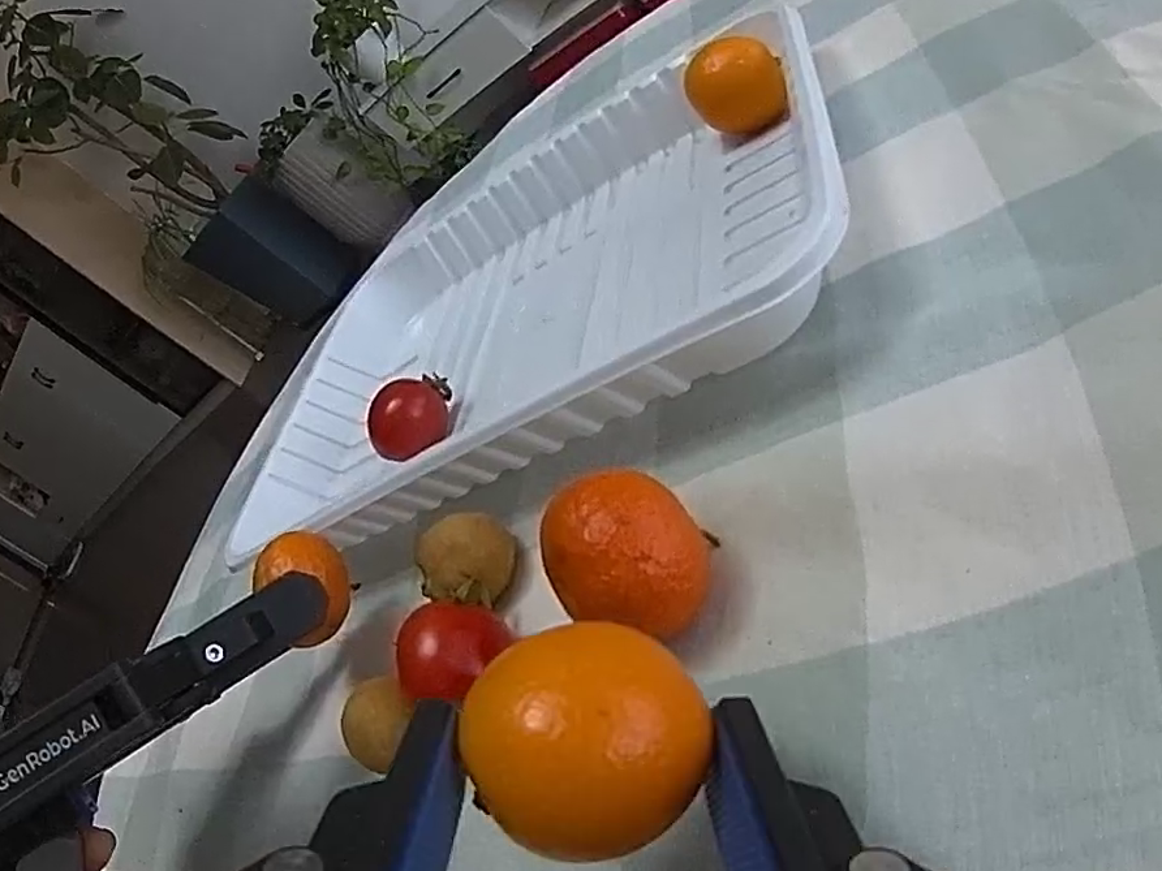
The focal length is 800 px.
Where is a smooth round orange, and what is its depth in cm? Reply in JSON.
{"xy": [585, 742], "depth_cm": 9.7}
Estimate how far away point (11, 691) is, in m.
3.634
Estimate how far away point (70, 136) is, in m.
1.933
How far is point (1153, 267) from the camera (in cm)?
11.4
